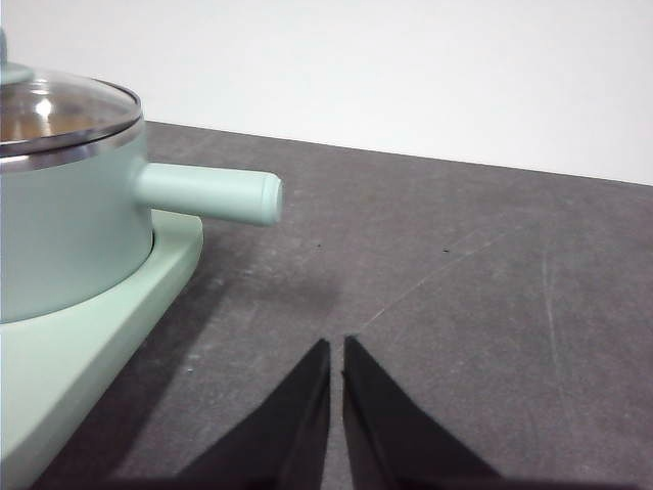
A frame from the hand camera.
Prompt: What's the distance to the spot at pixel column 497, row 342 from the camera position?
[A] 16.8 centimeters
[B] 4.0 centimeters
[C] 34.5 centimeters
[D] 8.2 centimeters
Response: [C] 34.5 centimeters

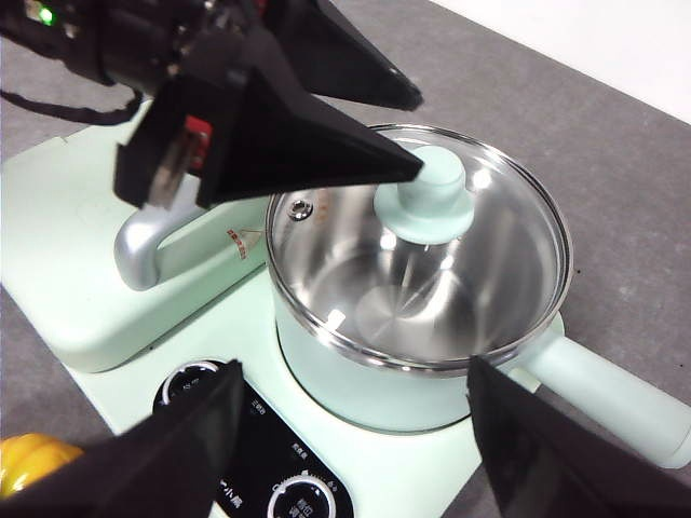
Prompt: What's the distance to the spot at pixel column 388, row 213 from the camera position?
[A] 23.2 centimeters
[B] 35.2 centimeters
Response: [A] 23.2 centimeters

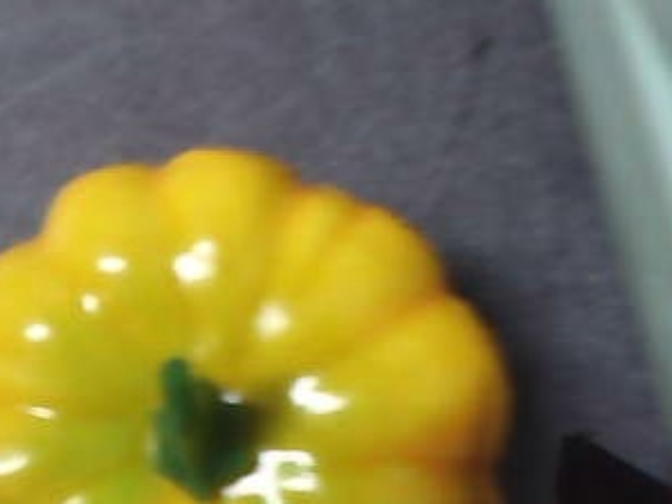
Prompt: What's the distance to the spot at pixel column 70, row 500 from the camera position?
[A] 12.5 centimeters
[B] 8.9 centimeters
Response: [A] 12.5 centimeters

